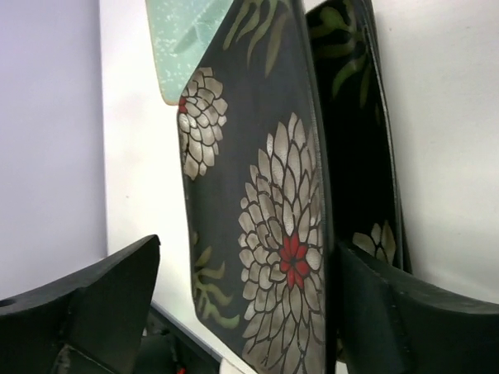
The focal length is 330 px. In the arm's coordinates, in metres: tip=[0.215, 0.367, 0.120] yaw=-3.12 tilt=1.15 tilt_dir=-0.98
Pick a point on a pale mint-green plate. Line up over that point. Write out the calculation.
Pale mint-green plate: pixel (181, 33)
Spot straight below the gripper: (355, 229)
Gap right in the picture ≈ -0.176 m
Gap up in the picture ≈ 0.188 m
Picture right, in the arm's axes = (cos(yaw), sin(yaw)) = (cos(-3.12), sin(-3.12)) = (-1.000, -0.022)
Picture up, in the arm's axes = (-sin(yaw), cos(yaw)) = (0.022, -1.000)
Move = gap right * picture right + gap up * picture up = -0.176 * (-1.000, -0.022) + 0.188 * (0.022, -1.000) = (0.180, -0.184) m
Target = tip + move = (0.215, 0.367) + (0.180, -0.184) = (0.395, 0.183) m
Distance to move = sqrt(0.180^2 + (-0.184)^2) = 0.257 m
Already lined up (within 0.02 m)? 0.257 >= 0.02, so no
